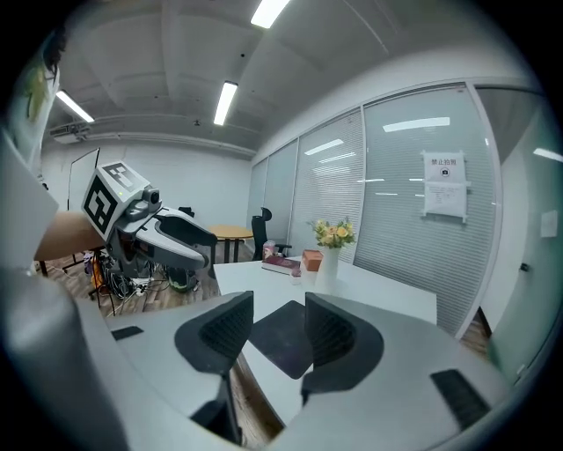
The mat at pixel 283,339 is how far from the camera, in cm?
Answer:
It's roughly 31.4 cm from the lens.
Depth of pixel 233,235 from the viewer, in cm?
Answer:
Pixel 233,235 sits about 170.5 cm away.
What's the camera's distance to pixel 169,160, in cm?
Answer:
Maybe 266.6 cm.
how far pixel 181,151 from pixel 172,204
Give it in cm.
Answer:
Looks like 146.0 cm.
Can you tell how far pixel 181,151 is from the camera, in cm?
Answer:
I'd estimate 278.2 cm.
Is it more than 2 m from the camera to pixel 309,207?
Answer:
no
